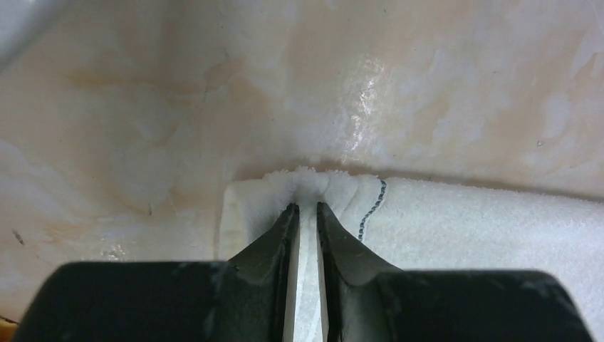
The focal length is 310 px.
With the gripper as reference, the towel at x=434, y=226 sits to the right.
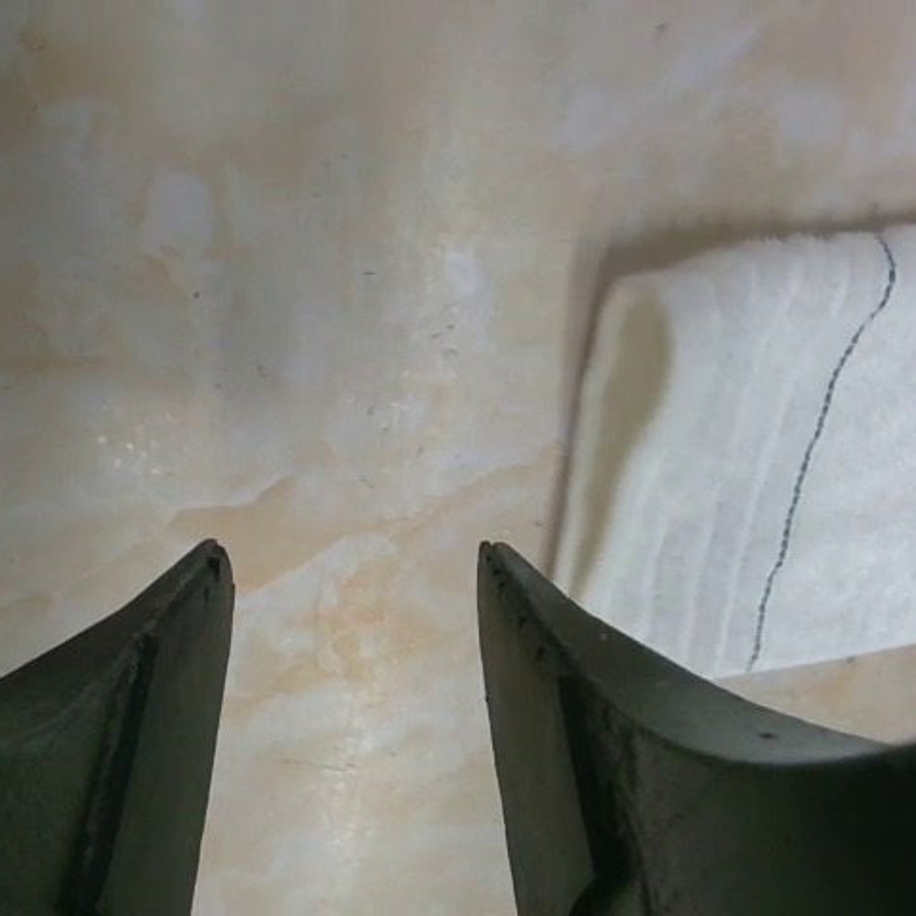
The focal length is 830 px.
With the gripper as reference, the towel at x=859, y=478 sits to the right.
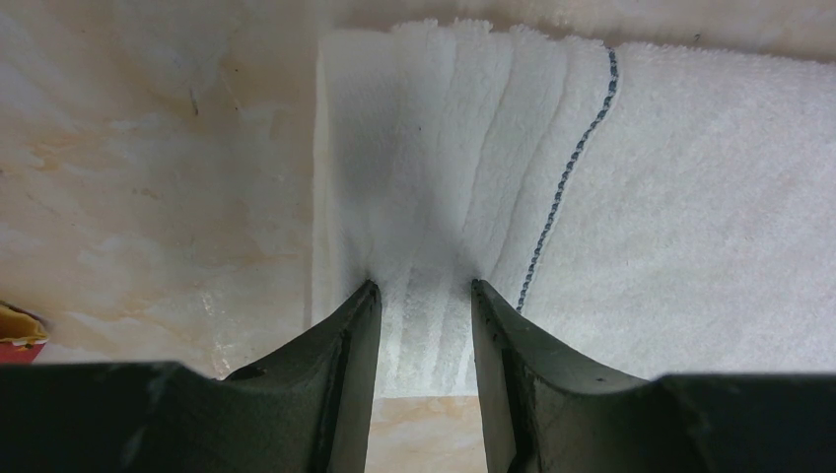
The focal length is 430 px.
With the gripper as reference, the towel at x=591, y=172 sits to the right.
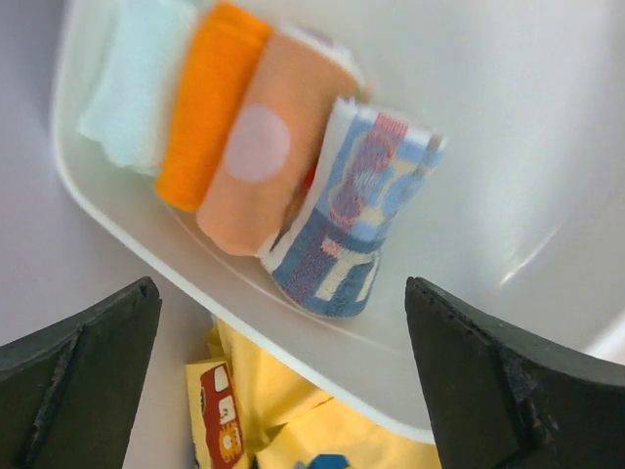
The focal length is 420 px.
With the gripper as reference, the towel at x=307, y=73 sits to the right.
